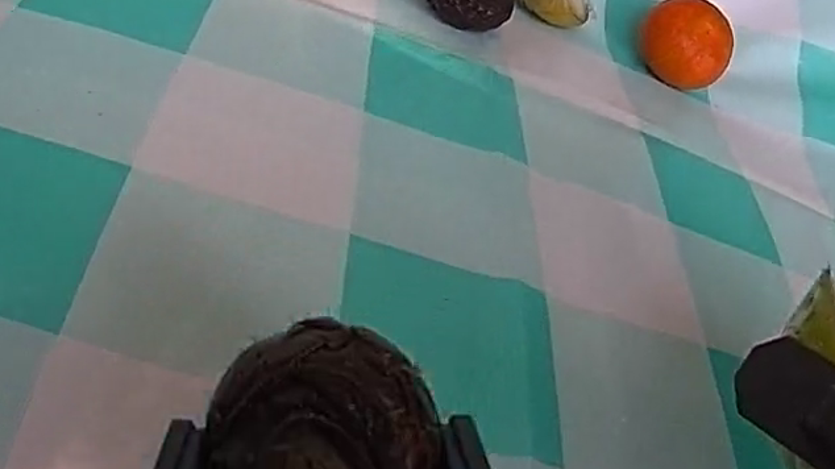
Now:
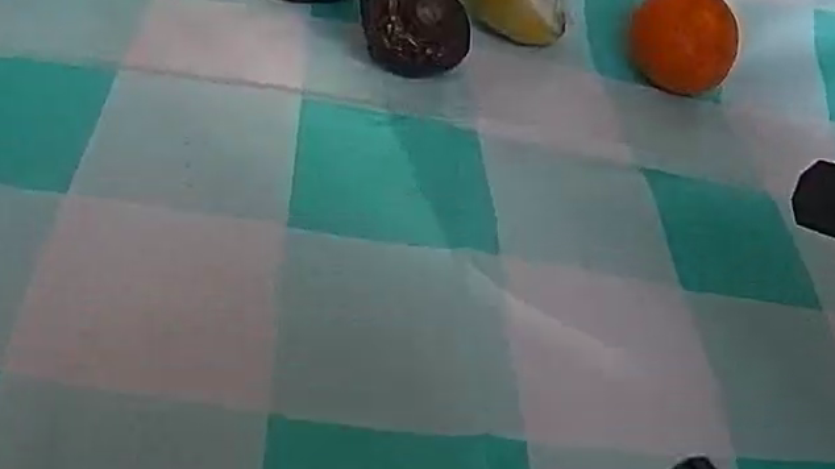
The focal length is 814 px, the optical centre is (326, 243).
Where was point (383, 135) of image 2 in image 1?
[438, 66]
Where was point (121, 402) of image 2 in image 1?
[233, 205]
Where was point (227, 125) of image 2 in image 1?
[314, 33]
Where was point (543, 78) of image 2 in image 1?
[565, 52]
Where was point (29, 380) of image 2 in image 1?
[157, 177]
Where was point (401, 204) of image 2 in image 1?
[452, 115]
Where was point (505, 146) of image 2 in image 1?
[534, 94]
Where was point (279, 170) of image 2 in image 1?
[357, 73]
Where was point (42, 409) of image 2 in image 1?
[168, 199]
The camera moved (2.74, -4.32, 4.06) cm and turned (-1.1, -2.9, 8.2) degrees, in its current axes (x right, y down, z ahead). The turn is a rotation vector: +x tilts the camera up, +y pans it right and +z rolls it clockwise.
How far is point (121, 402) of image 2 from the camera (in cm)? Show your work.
Same point in image 1: (233, 205)
Lens distortion: small
With the camera's turn undone = (233, 205) rotated by (1.1, 2.9, -8.2) degrees = (269, 200)
Shift in y = 200 - 402 = -202 px
Pixels from centre = 200 - 243 = -43 px
Depth = (focal length · move down - pixels from centre · move ahead) / shift = (814 · (-4.32) - (-43) · 4.06) / (-202) = (-3516.48 - (-174.58)) / (-202) = -3341.9 / (-202) = 16.5 cm
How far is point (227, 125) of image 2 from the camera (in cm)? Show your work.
Same point in image 1: (314, 33)
Lens distortion: small
With the camera's turn undone = (314, 33) rotated by (1.1, 2.9, -8.2) degrees = (324, 17)
Shift in y = 17 - 125 = -108 px
Pixels from centre = 17 - 243 = -226 px
Depth = (focal length · move down - pixels from centre · move ahead) / shift = (814 · (-4.32) - (-226) · 4.06) / (-108) = (-3516.48 - (-917.56)) / (-108) = -2598.92 / (-108) = 24.1 cm
